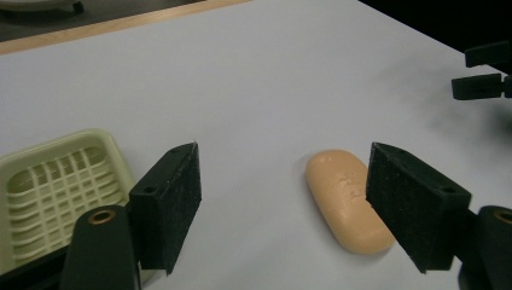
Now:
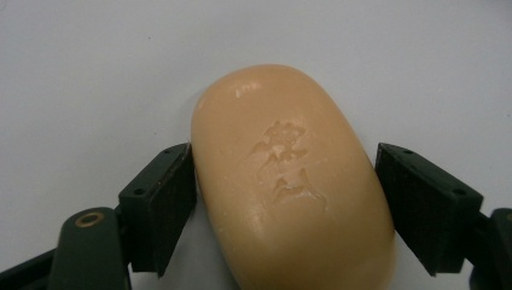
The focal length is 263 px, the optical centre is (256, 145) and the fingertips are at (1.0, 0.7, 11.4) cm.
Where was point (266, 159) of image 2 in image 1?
[345, 184]
